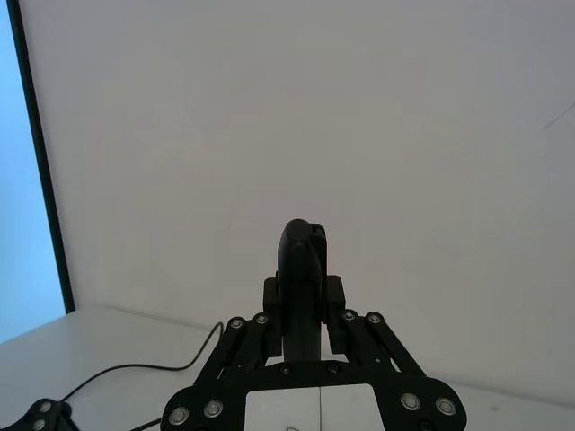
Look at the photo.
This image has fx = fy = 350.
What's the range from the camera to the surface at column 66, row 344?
62.8 centimeters.
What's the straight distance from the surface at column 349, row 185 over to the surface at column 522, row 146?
21.8 centimeters.
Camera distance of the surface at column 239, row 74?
53.2 centimeters.
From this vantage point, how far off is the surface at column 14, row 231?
81.6 centimeters.
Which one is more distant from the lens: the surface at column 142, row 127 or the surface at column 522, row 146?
The surface at column 142, row 127.
